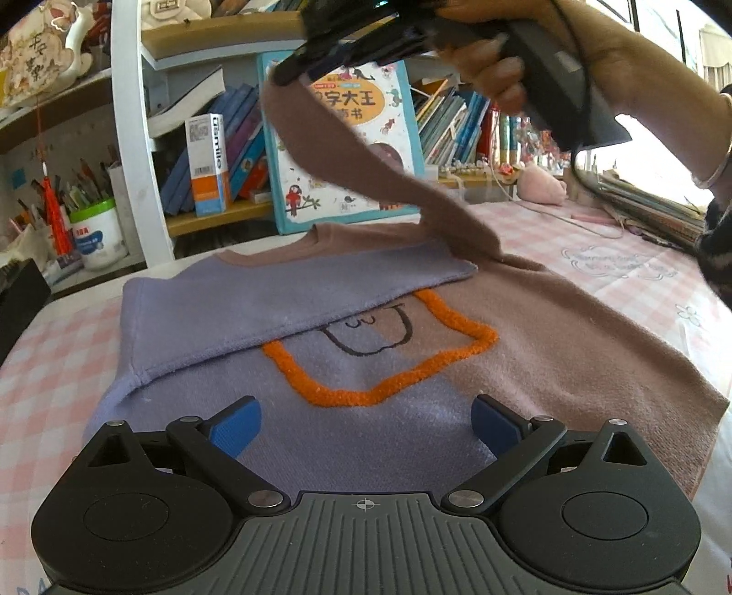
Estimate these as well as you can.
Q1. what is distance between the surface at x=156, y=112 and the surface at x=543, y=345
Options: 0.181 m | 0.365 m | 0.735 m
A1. 0.735 m

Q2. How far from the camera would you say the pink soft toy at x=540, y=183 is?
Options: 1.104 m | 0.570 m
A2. 0.570 m

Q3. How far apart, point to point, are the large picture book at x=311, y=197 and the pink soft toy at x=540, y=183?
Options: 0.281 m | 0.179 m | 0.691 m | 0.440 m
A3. 0.440 m

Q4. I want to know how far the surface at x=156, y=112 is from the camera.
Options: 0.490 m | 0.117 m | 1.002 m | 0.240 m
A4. 0.490 m

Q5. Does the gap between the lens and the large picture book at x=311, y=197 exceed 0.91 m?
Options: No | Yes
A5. No

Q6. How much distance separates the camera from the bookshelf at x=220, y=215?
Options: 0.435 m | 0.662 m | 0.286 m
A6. 0.435 m

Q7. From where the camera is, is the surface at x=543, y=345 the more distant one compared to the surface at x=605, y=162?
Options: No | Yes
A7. No

